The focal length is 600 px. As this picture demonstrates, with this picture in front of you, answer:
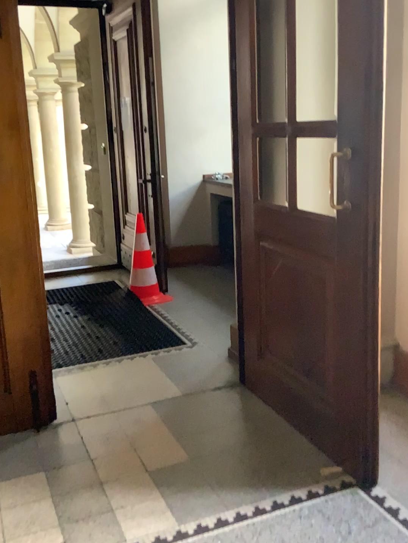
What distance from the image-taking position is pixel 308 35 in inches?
113

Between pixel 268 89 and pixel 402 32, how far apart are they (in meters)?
0.72

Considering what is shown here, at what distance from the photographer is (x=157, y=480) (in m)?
2.52

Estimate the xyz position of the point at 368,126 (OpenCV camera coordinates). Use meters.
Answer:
(0.59, -0.52, 2.15)

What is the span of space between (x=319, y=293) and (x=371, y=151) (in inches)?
27.0

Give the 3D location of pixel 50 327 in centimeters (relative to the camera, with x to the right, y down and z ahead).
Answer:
(-114, 41, 448)

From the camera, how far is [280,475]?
252cm

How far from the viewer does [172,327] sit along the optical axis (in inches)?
174

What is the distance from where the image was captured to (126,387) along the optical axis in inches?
136

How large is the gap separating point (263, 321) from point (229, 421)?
53 centimetres

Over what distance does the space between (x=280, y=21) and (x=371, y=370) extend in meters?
1.64

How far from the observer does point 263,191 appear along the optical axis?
3038 millimetres

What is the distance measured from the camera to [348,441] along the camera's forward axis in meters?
2.54

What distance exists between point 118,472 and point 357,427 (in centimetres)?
102

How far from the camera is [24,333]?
2.91 meters

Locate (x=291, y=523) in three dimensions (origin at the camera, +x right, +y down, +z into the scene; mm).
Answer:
(320, 920, 2242)

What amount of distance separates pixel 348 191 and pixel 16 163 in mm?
1497

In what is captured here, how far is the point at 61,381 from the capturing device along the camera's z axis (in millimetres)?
3559
